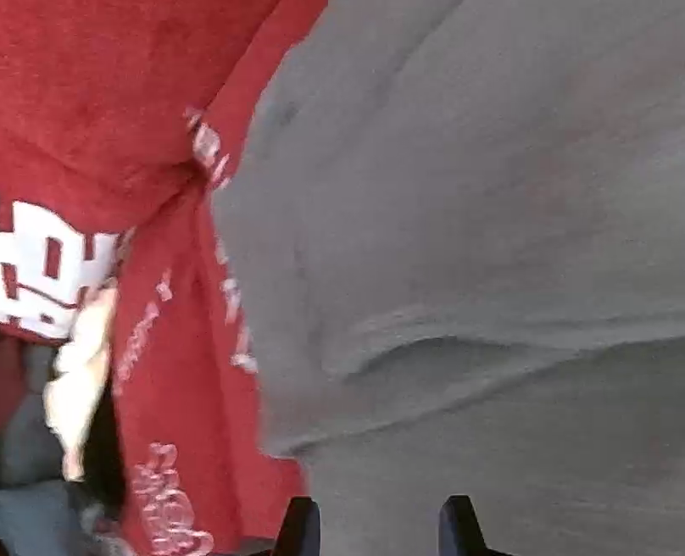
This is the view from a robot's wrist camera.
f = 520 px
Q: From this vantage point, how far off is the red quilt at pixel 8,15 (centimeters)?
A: 21.6 centimeters
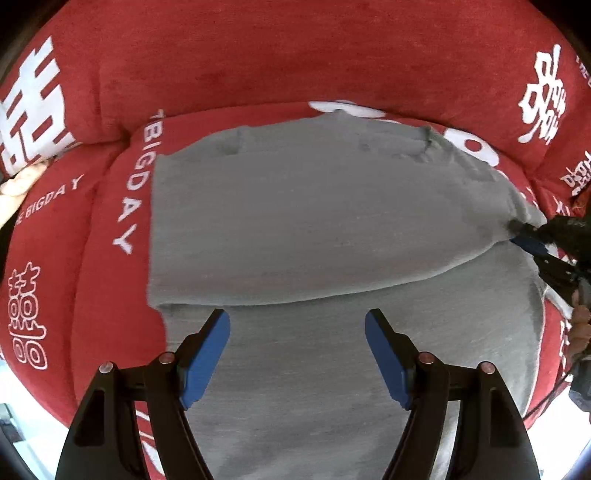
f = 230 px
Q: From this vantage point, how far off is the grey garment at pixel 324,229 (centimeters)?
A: 19.9 centimeters
